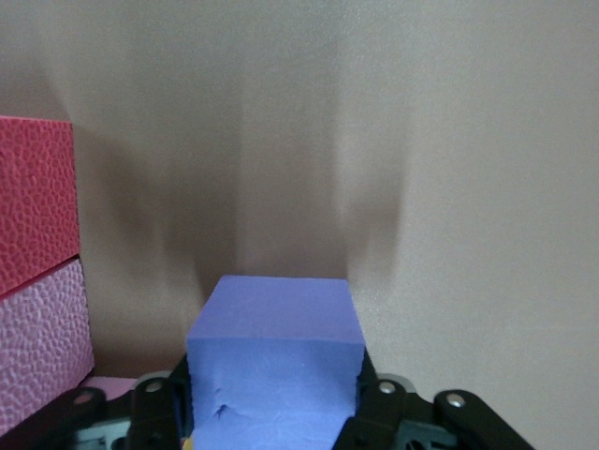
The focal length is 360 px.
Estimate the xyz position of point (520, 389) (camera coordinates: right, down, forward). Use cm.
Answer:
(11.4, 8.4, 18.8)

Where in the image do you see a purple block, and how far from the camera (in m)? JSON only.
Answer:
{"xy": [276, 361], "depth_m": 0.117}

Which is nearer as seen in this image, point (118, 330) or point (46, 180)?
point (46, 180)

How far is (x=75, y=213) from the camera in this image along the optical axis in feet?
0.54

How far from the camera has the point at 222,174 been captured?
16.1 centimetres

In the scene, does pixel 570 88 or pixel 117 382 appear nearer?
pixel 570 88

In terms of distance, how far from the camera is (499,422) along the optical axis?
0.319 feet

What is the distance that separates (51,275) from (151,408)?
0.09 meters

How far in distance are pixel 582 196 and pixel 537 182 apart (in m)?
0.02

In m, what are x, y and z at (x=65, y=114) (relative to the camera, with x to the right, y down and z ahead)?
(-0.102, -0.049, 0.155)

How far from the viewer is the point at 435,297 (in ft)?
0.58

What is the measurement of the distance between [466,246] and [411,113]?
0.07 meters

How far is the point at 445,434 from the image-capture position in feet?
0.33

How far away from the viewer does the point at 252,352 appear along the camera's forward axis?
0.383ft

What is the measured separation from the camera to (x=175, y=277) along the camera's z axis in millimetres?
173

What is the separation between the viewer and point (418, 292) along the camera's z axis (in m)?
0.17

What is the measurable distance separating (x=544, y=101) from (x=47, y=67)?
8.27 inches
